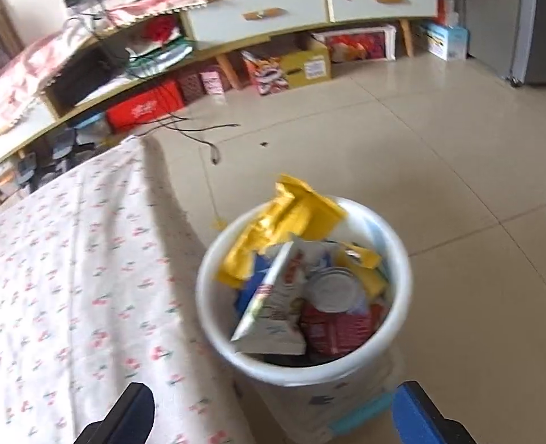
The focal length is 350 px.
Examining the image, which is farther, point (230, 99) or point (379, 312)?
point (230, 99)

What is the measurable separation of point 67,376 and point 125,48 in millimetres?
1225

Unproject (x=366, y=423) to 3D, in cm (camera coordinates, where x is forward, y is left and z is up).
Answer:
(45.5, -14.7, -30.2)

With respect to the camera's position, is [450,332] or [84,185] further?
[450,332]

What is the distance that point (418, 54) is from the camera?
136.0 cm

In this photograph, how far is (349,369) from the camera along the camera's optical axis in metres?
0.236

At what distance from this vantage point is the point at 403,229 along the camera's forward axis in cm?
70.4

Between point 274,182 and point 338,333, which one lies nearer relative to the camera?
point 338,333

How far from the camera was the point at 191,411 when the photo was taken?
22.0 cm

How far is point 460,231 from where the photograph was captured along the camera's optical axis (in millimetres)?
679

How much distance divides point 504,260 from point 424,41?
47.66 inches

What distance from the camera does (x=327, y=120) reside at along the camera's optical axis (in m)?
1.031

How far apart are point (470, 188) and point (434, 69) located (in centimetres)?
75.6

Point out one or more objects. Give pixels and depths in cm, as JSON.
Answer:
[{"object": "tin can", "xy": [332, 289], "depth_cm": 30.2}, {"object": "white snack pouch", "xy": [281, 300], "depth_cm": 27.5}, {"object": "yellow bag", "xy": [295, 215], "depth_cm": 33.3}, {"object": "white bin", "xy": [391, 257], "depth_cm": 30.2}, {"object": "red wrapper", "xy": [338, 331], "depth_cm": 31.0}]

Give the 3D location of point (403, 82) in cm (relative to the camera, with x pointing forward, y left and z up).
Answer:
(116.2, -46.9, 53.4)

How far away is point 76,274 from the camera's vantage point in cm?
33.3

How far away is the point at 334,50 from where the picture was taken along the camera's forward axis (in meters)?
1.264

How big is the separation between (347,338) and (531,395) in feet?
1.400
